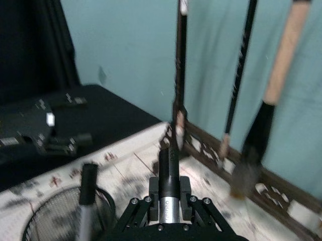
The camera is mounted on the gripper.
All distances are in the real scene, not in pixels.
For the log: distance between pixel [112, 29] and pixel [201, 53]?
They're about 306 millimeters apart.
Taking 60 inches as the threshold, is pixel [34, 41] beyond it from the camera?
nope
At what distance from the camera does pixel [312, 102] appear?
263 millimeters, roughly.
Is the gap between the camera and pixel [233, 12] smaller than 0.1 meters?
nope
